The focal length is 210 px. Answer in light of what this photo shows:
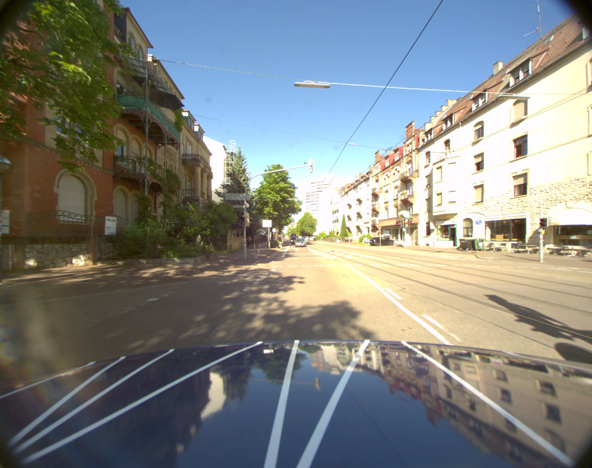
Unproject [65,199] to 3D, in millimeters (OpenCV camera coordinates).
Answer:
(-11337, -1798, 10171)

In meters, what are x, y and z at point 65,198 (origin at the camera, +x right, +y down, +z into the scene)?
(-11.30, -1.84, 10.15)

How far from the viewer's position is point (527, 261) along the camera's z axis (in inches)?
561

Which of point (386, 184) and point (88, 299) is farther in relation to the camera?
point (386, 184)

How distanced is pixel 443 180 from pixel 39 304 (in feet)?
110

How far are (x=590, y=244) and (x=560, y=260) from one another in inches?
120

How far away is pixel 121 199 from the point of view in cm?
1395

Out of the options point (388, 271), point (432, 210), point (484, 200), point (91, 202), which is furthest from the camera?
point (432, 210)

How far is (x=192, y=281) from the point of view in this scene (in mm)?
7918

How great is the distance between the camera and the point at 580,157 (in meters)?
15.0

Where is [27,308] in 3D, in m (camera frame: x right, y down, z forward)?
(-6.32, 1.69, 4.88)

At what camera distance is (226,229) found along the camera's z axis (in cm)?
1662

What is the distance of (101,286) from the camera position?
22.1 ft

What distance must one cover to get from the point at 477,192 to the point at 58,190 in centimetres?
3386

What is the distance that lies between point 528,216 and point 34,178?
3248 cm

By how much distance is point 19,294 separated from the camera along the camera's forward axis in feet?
18.9

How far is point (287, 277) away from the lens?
27.9 ft

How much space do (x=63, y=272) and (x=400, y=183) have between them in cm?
4161

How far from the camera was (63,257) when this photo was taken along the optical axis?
28.8 feet

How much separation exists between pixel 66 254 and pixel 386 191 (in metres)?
44.6

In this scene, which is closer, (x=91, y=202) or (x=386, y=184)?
(x=91, y=202)

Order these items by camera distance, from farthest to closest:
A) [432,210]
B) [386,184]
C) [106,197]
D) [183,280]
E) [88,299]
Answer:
[386,184] > [432,210] > [106,197] > [183,280] > [88,299]
